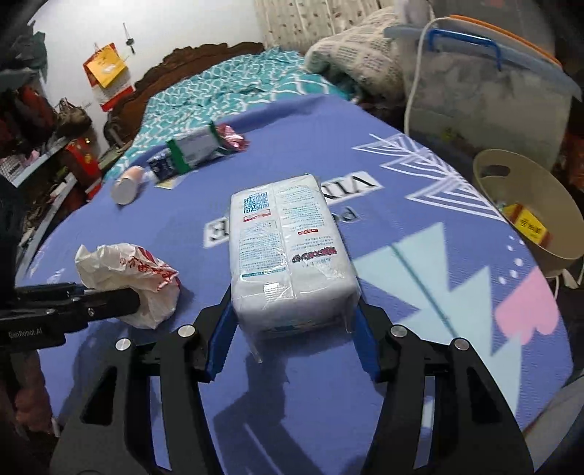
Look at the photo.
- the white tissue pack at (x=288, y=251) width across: 0.059m
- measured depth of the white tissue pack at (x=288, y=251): 0.111m
